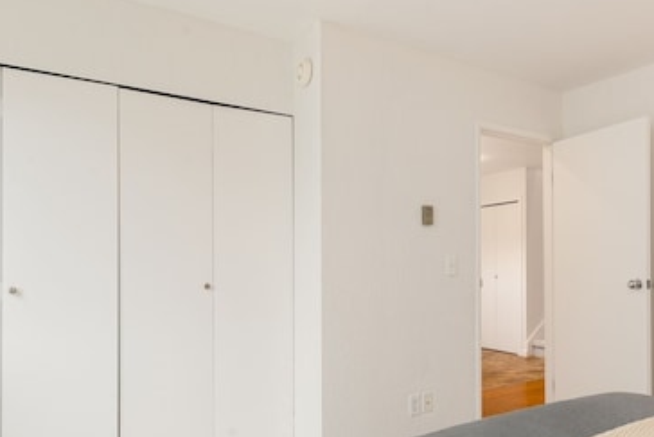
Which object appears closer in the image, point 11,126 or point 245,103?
point 11,126

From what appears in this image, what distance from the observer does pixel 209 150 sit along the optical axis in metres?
2.84

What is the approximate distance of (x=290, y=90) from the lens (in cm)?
307

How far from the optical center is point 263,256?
9.58 ft

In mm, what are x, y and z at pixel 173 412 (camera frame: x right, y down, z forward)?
(-767, 996, 2650)

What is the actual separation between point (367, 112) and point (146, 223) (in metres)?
1.28

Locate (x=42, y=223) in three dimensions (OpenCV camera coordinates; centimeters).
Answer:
(-124, 4, 248)

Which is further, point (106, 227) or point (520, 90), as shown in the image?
point (520, 90)

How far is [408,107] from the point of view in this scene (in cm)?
298

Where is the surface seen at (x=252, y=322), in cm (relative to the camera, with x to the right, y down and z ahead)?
(-40, 58, 286)

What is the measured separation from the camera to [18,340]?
239cm

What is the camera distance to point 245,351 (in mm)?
2830

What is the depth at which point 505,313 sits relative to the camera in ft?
19.4

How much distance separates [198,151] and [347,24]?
103 cm

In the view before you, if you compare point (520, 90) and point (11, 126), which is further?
point (520, 90)

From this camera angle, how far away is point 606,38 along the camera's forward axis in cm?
279

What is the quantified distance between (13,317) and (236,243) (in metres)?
1.03

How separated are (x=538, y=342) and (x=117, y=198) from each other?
15.9 ft

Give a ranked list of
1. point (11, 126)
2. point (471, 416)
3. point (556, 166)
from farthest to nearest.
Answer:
point (556, 166) → point (471, 416) → point (11, 126)

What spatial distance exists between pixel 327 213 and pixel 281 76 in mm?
897

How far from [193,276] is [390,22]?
66.1 inches

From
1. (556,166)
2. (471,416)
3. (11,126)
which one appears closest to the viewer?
(11,126)

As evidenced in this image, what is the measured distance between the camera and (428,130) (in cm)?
303
